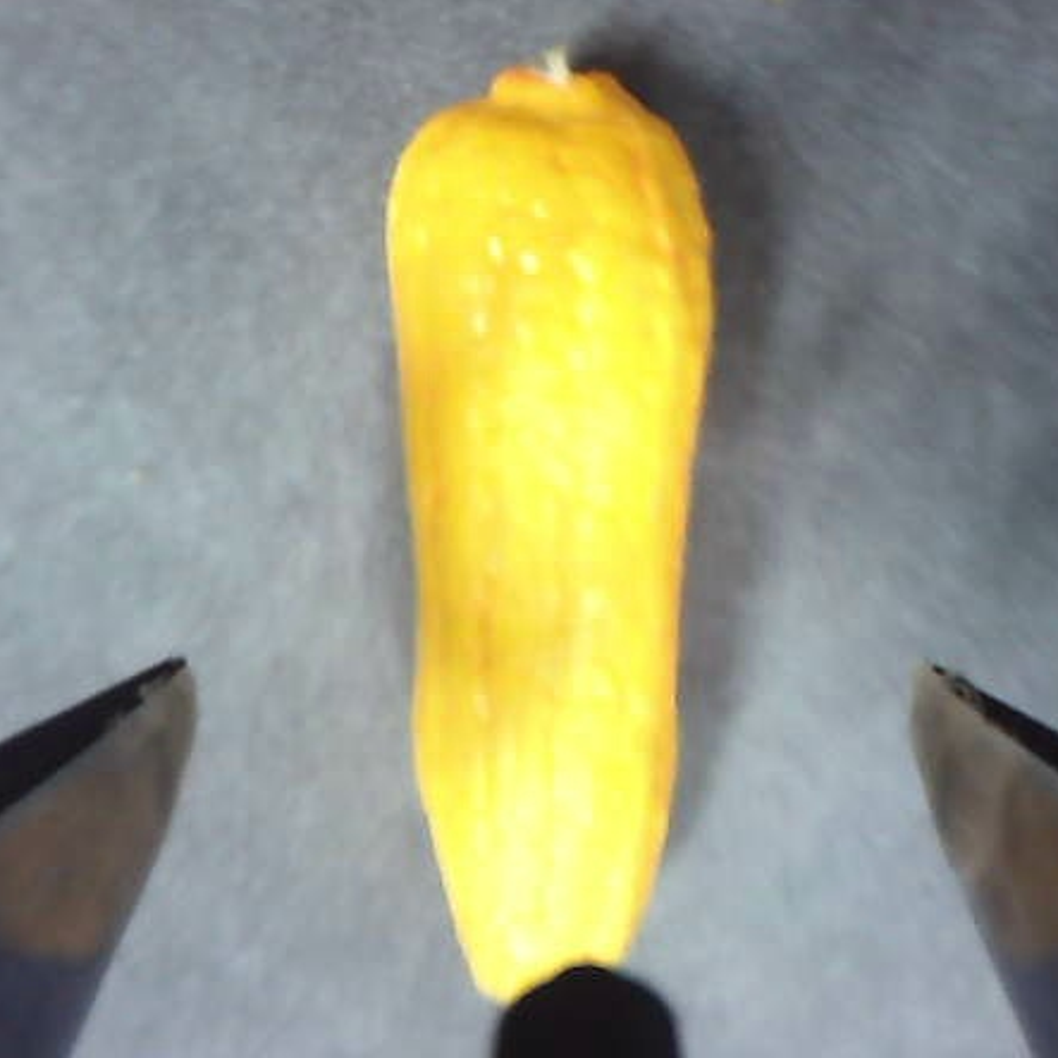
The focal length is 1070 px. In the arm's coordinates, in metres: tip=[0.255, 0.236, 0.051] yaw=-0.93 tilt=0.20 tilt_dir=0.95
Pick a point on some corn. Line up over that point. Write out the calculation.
Corn: at (550, 512)
Spot straight below the gripper: (573, 681)
Error right in the picture: about -0.003 m
Error up in the picture: about 0.022 m
Picture right, in the arm's axes = (cos(yaw), sin(yaw)) = (cos(-0.93), sin(-0.93)) = (0.598, -0.802)
Picture up, in the arm's axes = (-sin(yaw), cos(yaw)) = (0.802, 0.598)
Move = error right * picture right + error up * picture up = -0.003 * (0.598, -0.802) + 0.022 * (0.802, 0.598) = (0.016, 0.016) m
New position = tip + move = (0.255, 0.236) + (0.016, 0.016) = (0.271, 0.252) m
Distance to move = sqrt(0.016^2 + 0.016^2) = 0.023 m
Already lined up (within 0.02 m)? 0.023 >= 0.02, so no
